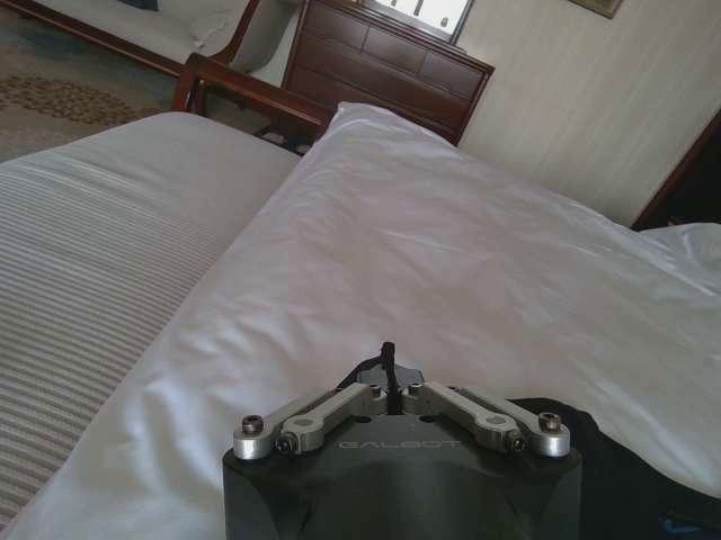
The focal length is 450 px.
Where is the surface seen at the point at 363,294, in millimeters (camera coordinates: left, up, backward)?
(0, -19, -453)

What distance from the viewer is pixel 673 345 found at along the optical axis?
0.653 meters

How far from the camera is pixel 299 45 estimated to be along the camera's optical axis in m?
2.584

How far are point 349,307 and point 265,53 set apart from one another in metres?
2.804

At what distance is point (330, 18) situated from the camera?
98.73 inches

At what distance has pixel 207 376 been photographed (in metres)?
0.304

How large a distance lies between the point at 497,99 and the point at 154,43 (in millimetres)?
2165

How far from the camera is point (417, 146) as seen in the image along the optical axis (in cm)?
111.4

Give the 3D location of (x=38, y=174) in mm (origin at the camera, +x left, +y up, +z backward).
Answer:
(542, 169, -738)

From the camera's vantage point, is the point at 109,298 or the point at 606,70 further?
the point at 606,70

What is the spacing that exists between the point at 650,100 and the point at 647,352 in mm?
3111

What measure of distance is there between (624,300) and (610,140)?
2.885m

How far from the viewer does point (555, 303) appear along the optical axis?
61.8cm

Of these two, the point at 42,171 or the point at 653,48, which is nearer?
the point at 42,171

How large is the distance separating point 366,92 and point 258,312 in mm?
2564

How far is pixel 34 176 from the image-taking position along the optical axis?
2.395 ft

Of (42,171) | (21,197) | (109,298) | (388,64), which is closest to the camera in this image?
(109,298)

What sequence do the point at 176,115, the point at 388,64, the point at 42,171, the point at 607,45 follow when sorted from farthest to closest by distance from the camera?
the point at 607,45 → the point at 388,64 → the point at 176,115 → the point at 42,171

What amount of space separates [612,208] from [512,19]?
155.2cm

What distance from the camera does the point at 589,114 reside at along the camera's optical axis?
3050 mm

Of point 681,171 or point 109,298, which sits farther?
point 681,171

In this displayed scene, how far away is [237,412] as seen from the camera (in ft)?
0.935

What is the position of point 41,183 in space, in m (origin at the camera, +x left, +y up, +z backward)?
(0.523, 0.149, -0.717)
